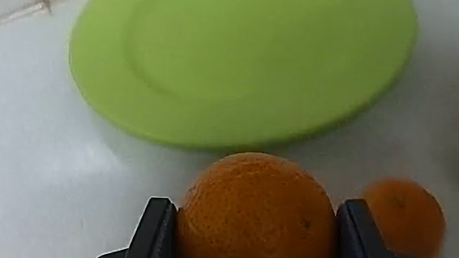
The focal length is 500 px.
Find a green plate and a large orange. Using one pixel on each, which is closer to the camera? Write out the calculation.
Green plate: at (237, 37), depth ≈ 31.2 cm
Large orange: at (255, 221), depth ≈ 9.9 cm
Depths: 9.9 < 31.2
Closer: large orange
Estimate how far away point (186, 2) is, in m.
0.343
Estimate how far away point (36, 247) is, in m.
0.217
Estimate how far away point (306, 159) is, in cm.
24.6
